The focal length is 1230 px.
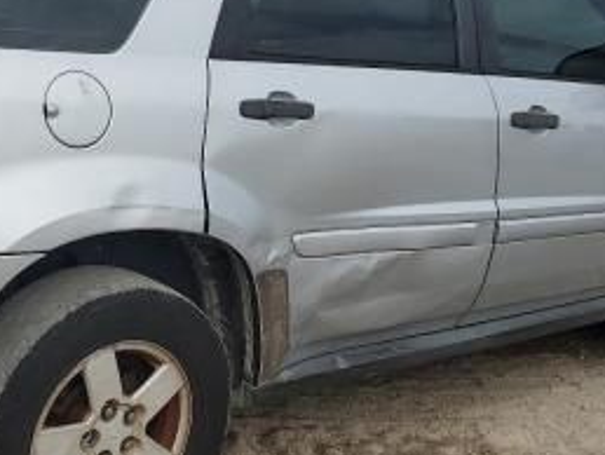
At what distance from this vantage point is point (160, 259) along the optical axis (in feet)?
9.84

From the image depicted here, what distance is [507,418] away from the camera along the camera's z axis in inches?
163

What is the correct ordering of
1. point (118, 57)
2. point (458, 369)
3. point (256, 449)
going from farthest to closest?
point (458, 369), point (256, 449), point (118, 57)

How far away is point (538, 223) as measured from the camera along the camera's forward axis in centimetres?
379

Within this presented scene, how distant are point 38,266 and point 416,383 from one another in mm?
1949

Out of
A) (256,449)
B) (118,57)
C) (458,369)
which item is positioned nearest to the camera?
(118,57)

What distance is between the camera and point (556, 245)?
12.8 ft

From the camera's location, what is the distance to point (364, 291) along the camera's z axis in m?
3.34

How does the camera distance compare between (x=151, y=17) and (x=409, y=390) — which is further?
(x=409, y=390)

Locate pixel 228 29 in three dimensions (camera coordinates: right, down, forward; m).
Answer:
(-0.17, -0.47, 2.90)

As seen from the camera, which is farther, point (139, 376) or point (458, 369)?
point (458, 369)

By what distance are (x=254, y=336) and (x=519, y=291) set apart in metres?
1.10

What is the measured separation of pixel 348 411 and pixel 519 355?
1025mm

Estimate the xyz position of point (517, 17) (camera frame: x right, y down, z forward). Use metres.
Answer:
(0.63, -0.63, 3.73)

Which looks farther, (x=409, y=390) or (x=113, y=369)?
(x=409, y=390)

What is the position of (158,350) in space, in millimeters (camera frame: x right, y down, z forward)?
(-327, 278, 2784)

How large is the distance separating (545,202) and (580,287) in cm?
46

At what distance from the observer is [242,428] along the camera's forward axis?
380cm

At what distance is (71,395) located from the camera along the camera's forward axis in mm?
2731

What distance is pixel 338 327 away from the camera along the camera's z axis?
3336 millimetres

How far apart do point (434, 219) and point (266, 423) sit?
34.8 inches

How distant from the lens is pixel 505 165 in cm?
361

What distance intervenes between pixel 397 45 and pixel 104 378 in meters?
1.25
